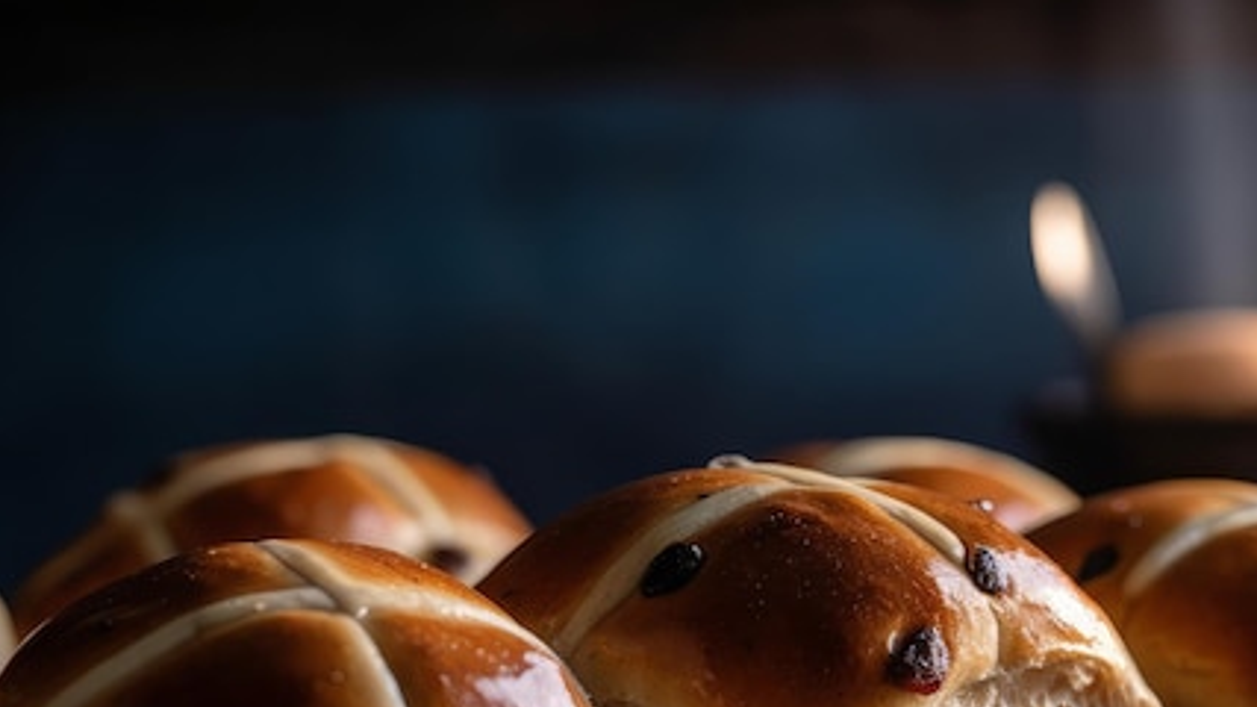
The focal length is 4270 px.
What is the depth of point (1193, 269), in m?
1.221
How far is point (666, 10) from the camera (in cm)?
115.9
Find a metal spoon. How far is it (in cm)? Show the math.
Position in the image: (1073, 269)
Edge pixels: (1046, 184), (1099, 357)
Size in pixels = √((1099 - 1046)² + (357 - 184)²) = 181 px
True size ≈ 4.0 cm
Depth = focal length × true size / size in pixels = 4270 × 4.0 / 181 = 94.4 cm
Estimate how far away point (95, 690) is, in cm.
61.8
